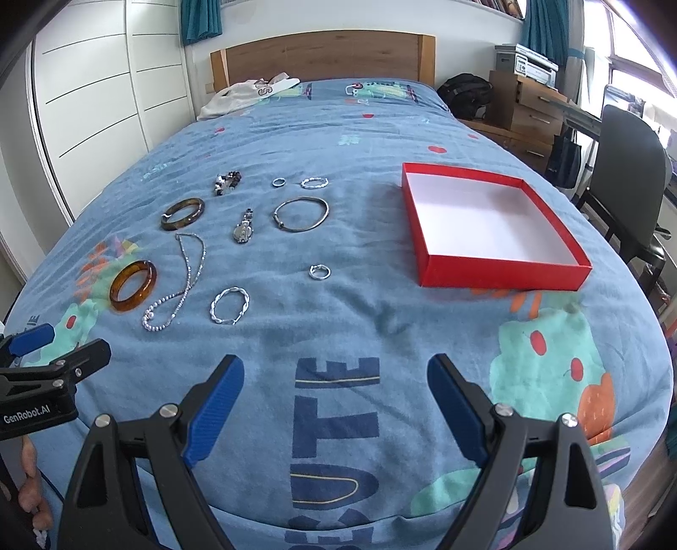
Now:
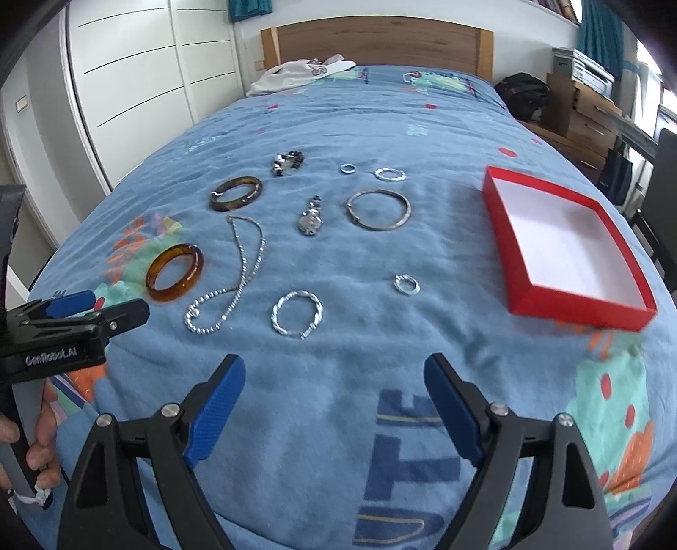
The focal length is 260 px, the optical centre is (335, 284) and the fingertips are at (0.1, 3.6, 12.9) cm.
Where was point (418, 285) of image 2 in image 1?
[330, 271]
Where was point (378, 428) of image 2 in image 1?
[297, 390]
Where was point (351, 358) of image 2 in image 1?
[272, 335]
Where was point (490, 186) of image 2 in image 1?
[405, 180]
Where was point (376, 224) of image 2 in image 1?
[298, 227]
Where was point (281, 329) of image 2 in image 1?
[217, 319]
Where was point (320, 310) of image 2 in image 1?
[248, 301]
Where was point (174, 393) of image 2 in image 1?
[135, 381]
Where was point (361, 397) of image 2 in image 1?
[281, 366]
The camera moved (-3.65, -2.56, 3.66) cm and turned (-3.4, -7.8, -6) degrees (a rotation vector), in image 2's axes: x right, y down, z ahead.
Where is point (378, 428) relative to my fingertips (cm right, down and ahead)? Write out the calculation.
Same point in image 1: (297, 390)
Lens distortion: too large to triangulate
Depth by eye ≈ 14.0 cm
Right of the camera ≈ 2.7 cm
Down from the camera ≈ 8.8 cm
From the fingertips = (right, down, depth) - fingertips = (2.7, 8.8, 14.0) - (0.1, 3.6, 12.9) = (2.6, 5.2, 1.1) cm
If I closed now, would that point be between the fingertips? no
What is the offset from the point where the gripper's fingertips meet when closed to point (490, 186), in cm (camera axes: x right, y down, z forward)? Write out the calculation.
Same point in image 1: (405, 180)
Lens distortion: too large to triangulate
Depth by eye ≈ 24.8 cm
Right of the camera ≈ 18.2 cm
Down from the camera ≈ -11.5 cm
From the fingertips = (right, down, depth) - fingertips = (18.2, -11.5, 24.8) - (0.1, 3.6, 12.9) = (18.1, -15.1, 11.9) cm
If I closed now, would that point be between the fingertips? no
